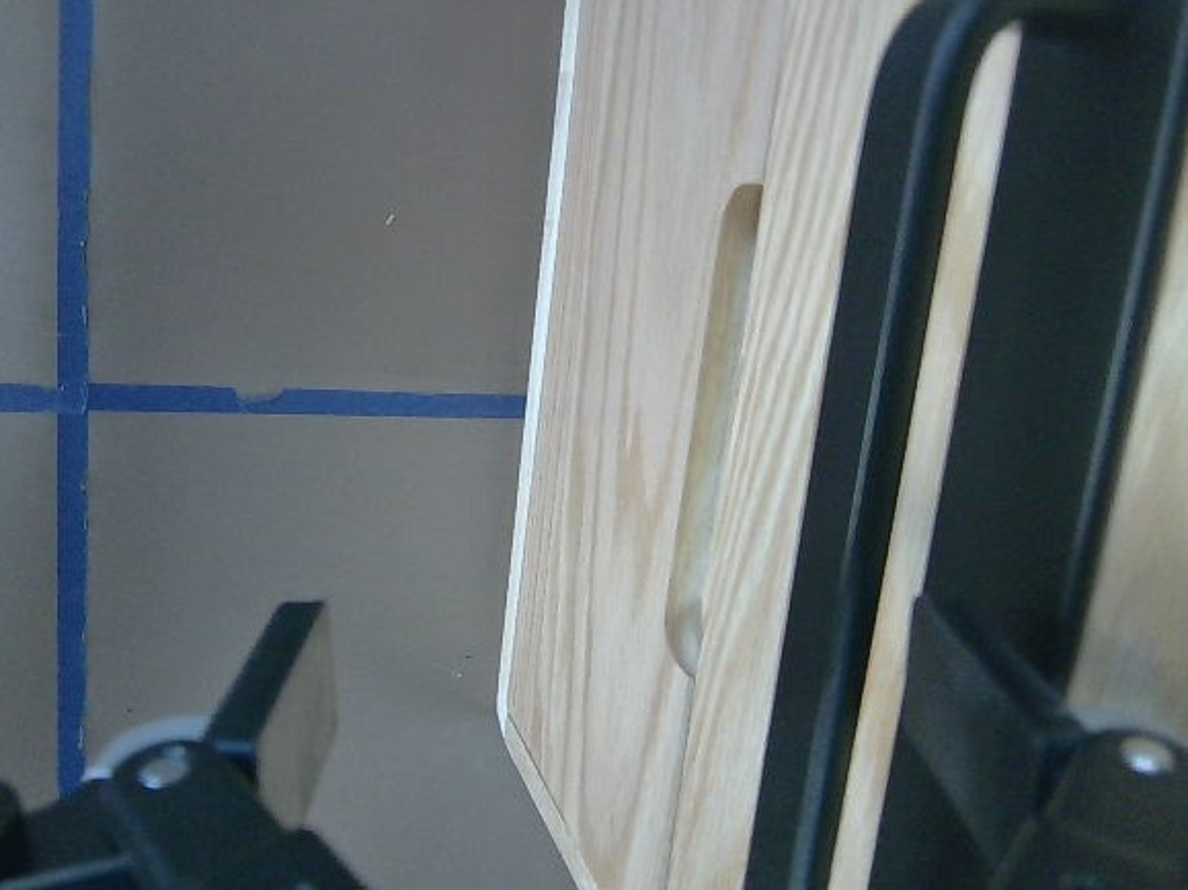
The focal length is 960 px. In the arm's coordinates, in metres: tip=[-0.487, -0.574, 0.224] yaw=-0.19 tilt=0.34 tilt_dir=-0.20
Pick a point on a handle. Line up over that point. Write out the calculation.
Handle: at (881, 421)
Spot straight below the gripper: (397, 382)
Offset right in the picture ~ 0.025 m
Offset up in the picture ~ 0.040 m (measured parallel to the ground, though from here the point appears below the landing spot)
Picture right, in the arm's axes = (cos(yaw), sin(yaw)) = (cos(-0.19), sin(-0.19)) = (0.982, -0.189)
Picture up, in the arm's axes = (-sin(yaw), cos(yaw)) = (0.189, 0.982)
Move = offset right * picture right + offset up * picture up = 0.025 * (0.982, -0.189) + 0.040 * (0.189, 0.982) = (0.032, 0.035) m
Target = tip + move = (-0.487, -0.574) + (0.032, 0.035) = (-0.455, -0.539) m
Distance to move = sqrt(0.032**2 + 0.035**2) = 0.047 m
Lined up already (within 0.02 m)? 0.047 >= 0.02, so no
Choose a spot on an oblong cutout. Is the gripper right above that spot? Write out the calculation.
Oblong cutout: at (717, 439)
Spot straight below the gripper: (397, 382)
Offset right in the picture ~ 0.056 m
Offset up in the picture ~ 0.010 m (measured parallel to the ground, though from here the point appears below the landing spot)
Picture right, in the arm's axes = (cos(yaw), sin(yaw)) = (cos(-0.19), sin(-0.19)) = (0.982, -0.189)
Picture up, in the arm's axes = (-sin(yaw), cos(yaw)) = (0.189, 0.982)
Move = offset right * picture right + offset up * picture up = 0.056 * (0.982, -0.189) + 0.010 * (0.189, 0.982) = (0.057, -0.001) m
Target = tip + move = (-0.487, -0.574) + (0.057, -0.001) = (-0.430, -0.575) m
Distance to move = sqrt(0.057**2 + (-0.001)**2) = 0.057 m
Lined up (within 0.02 m)? 0.057 >= 0.02, so no
